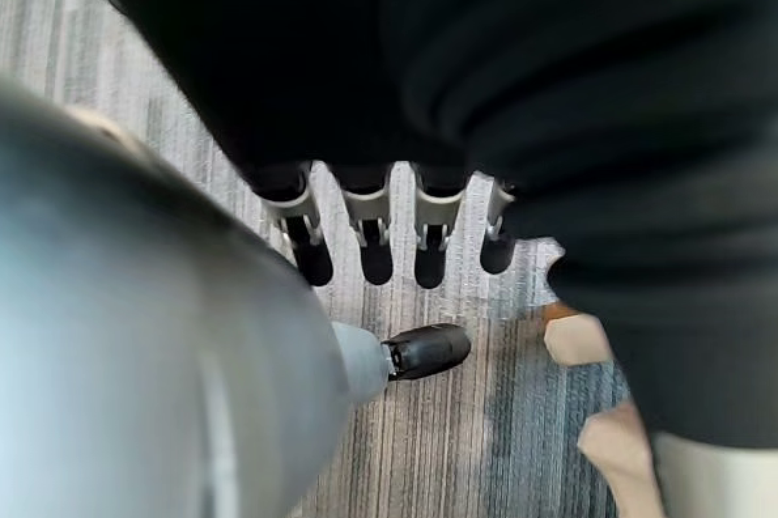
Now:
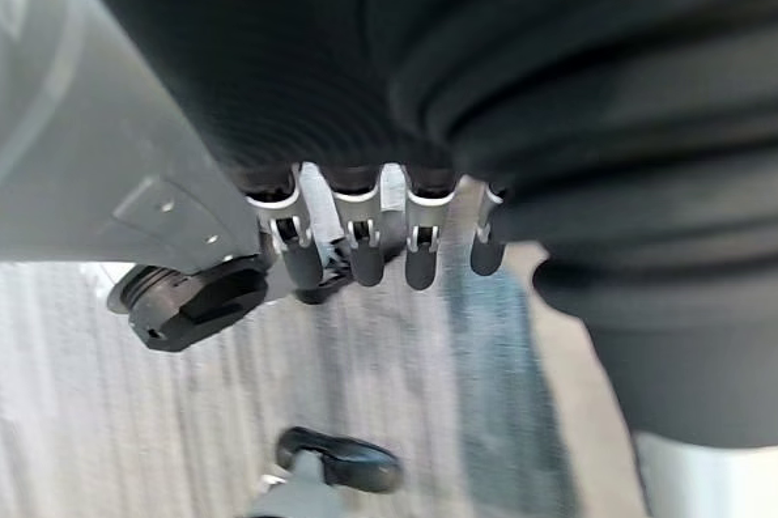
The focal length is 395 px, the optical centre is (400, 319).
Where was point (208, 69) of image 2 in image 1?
on the gripper
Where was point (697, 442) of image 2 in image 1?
on the gripper
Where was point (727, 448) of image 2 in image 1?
on the gripper
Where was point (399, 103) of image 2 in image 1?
on the gripper
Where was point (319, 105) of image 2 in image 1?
on the gripper
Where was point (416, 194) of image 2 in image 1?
on the gripper
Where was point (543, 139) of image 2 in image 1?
on the gripper
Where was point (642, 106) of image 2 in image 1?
on the gripper
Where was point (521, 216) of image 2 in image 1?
on the gripper
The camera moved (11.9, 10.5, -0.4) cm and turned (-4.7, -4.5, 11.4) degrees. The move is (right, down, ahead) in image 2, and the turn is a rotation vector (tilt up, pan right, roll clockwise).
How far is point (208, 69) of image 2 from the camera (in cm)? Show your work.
Match in image 1: it moves with the camera, so can't triangulate
Depth ~ 6.4 cm
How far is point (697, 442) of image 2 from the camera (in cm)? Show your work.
Match in image 1: it moves with the camera, so can't triangulate
Depth ~ 6.5 cm
